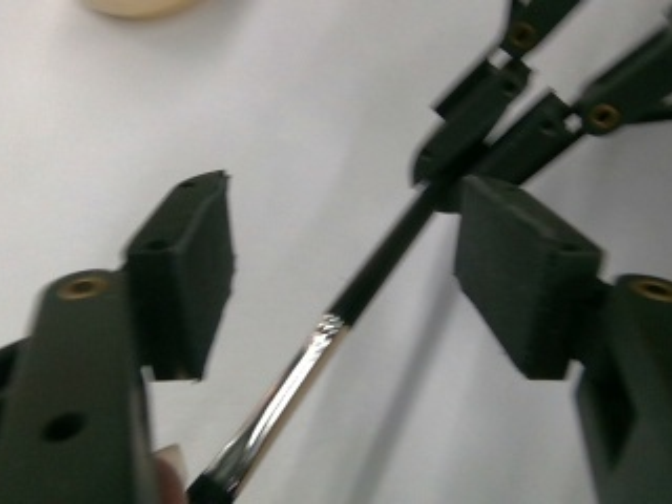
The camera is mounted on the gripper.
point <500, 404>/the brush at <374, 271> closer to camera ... the brush at <374, 271>
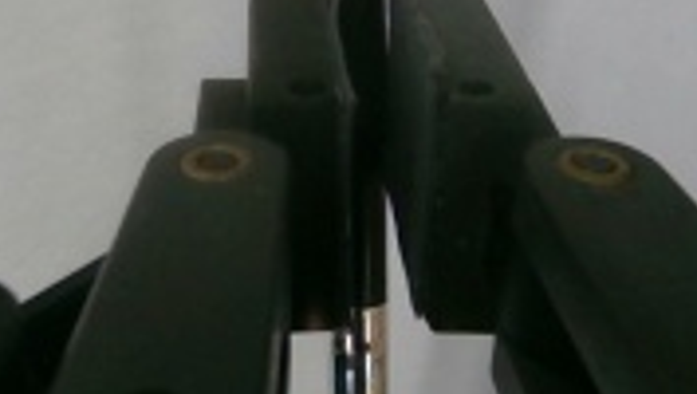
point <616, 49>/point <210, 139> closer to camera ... point <210, 139>
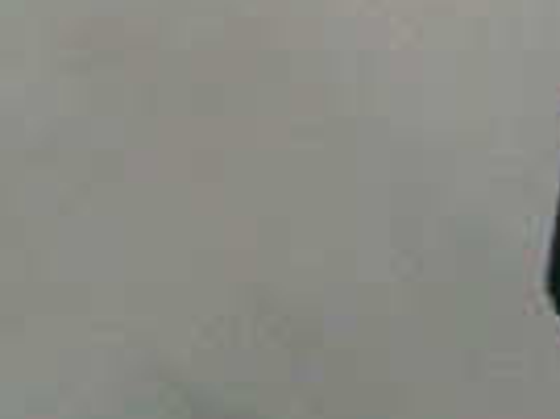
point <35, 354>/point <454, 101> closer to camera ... point <35, 354>
